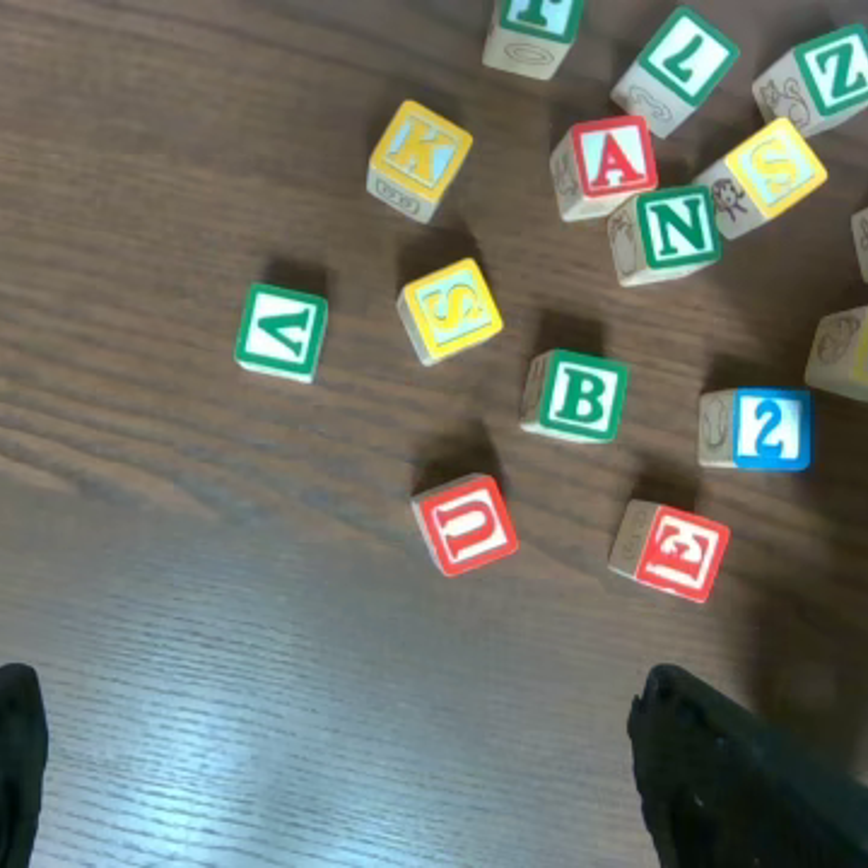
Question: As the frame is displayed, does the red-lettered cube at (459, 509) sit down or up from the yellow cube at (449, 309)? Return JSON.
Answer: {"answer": "down"}

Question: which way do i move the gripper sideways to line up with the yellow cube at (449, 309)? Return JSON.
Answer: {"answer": "right"}

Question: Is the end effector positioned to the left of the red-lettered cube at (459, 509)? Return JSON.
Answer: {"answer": true}

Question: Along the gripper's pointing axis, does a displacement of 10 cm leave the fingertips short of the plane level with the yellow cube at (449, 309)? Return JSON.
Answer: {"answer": true}

